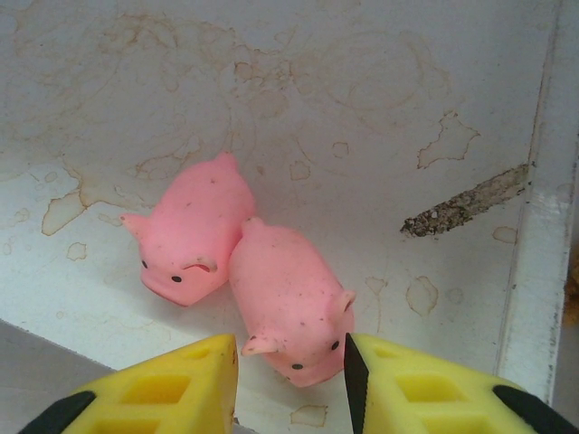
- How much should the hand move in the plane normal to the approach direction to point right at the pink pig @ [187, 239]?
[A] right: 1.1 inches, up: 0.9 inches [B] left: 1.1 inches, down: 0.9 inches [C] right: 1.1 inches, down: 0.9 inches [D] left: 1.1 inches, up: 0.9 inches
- D
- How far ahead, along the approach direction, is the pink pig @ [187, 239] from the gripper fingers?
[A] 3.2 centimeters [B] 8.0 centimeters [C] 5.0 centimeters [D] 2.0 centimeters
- D
